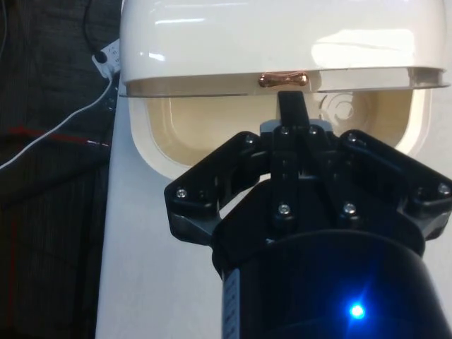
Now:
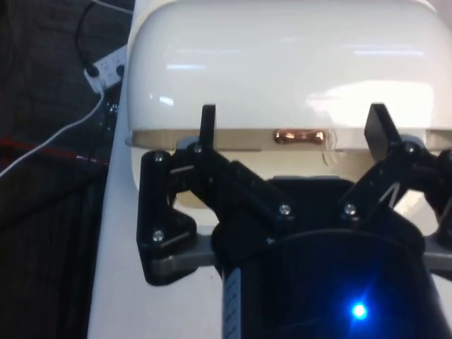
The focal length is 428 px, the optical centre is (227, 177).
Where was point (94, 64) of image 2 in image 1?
[102, 50]
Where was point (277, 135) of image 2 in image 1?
[261, 78]
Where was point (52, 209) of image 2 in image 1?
[66, 194]
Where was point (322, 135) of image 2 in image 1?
[305, 77]
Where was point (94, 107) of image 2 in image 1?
[103, 92]
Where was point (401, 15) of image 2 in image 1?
out of view
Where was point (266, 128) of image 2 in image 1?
[252, 73]
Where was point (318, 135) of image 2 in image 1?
[300, 76]
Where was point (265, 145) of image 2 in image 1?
[251, 89]
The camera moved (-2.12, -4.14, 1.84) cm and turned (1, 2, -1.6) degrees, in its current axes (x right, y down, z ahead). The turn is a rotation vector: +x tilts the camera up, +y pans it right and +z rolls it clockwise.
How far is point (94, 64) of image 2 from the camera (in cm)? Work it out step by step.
In image 1: (102, 50)
Lens distortion: small
Without the rotation = (102, 50) rotated by (-1, -2, 1.6) degrees = (90, 53)
Disparity in y = 53 - 64 = -11 px
Pixels from centre = 53 - 177 = -124 px
Depth = (focal length × move down - pixels from centre × move ahead) / disparity = (428 × (-4.14) - (-124) × 1.84) / (-11) = (-1771.92 - (-228.16)) / (-11) = -1543.76 / (-11) = 140.3 cm
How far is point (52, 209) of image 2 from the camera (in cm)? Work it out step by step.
In image 1: (66, 194)
Lens distortion: small
Without the rotation = (66, 194) rotated by (-1, -2, 1.6) degrees = (48, 197)
Disparity in y = 197 - 209 = -12 px
Pixels from centre = 197 - 177 = 20 px
Depth = (focal length × move down - pixels from centre × move ahead) / disparity = (428 × (-4.14) - 20 × 1.84) / (-12) = (-1771.92 - 36.8) / (-12) = -1808.72 / (-12) = 150.7 cm
